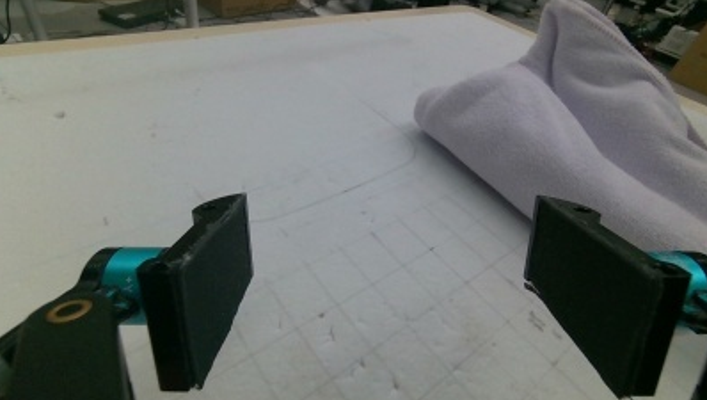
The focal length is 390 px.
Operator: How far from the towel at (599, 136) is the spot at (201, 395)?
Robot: ~24 centimetres
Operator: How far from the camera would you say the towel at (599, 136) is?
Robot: ~22 centimetres
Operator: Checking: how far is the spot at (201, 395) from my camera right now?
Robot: ~13 centimetres
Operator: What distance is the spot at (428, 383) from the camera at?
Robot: ~14 centimetres
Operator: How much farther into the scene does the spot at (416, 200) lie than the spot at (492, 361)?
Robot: ~7 centimetres
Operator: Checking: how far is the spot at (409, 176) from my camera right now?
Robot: ~24 centimetres
